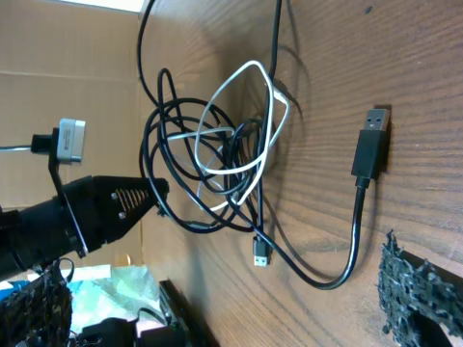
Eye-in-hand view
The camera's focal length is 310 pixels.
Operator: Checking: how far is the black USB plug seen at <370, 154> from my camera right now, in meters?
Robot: 0.170 meters
